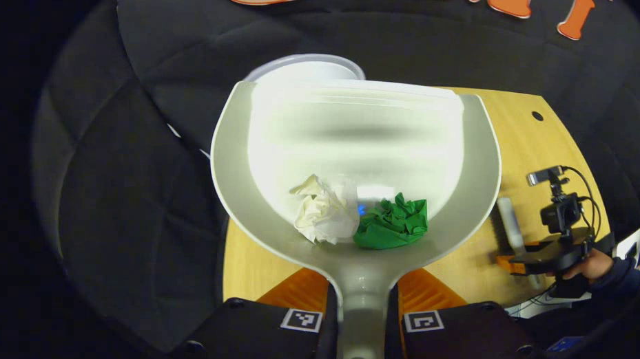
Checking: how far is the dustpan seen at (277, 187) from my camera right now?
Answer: 15.8 cm.
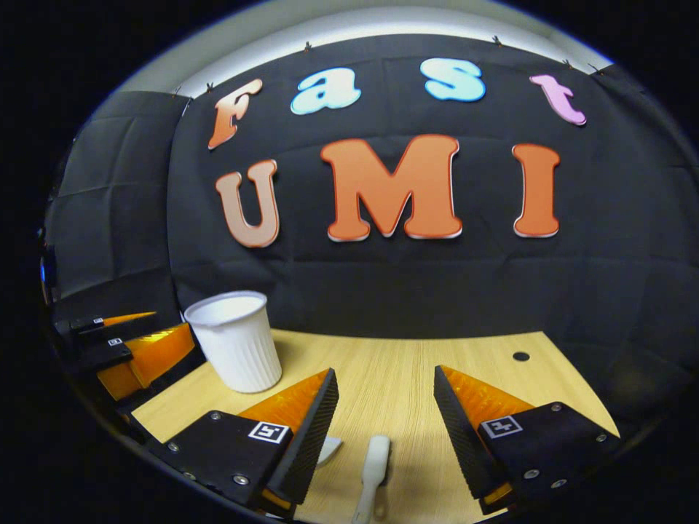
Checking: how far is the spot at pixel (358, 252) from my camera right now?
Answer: 62.8 cm.
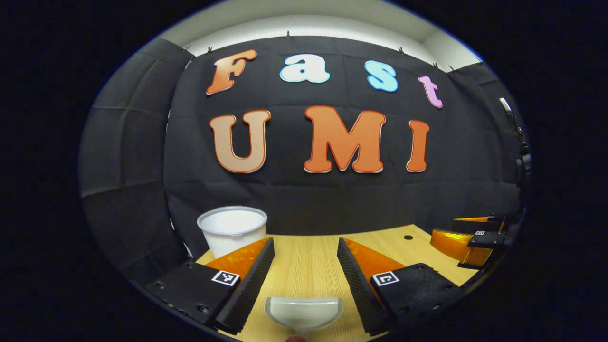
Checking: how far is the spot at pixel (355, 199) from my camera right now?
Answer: 42.1 cm.
